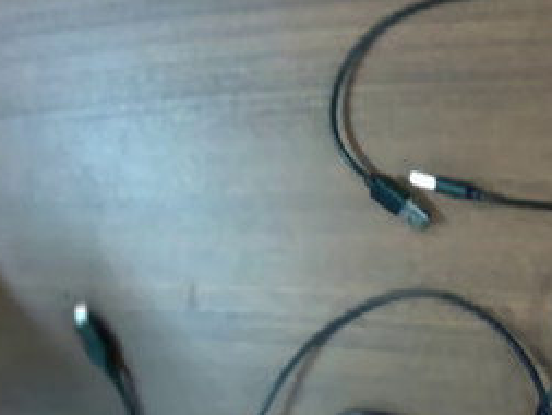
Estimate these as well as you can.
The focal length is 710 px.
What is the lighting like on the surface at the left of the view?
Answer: A pale, bluish sheen of reflected light spreads over the left part of the surface.
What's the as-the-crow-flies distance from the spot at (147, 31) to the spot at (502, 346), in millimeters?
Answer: approximately 245 millimeters
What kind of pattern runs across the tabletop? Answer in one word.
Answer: Woodgrain
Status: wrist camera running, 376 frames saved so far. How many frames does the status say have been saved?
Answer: 376 frames
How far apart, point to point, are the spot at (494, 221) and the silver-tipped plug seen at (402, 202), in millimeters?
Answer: approximately 44 millimeters
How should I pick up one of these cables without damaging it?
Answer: Grip it by the black housing behind the metal tip rather than tugging on the thin cord.
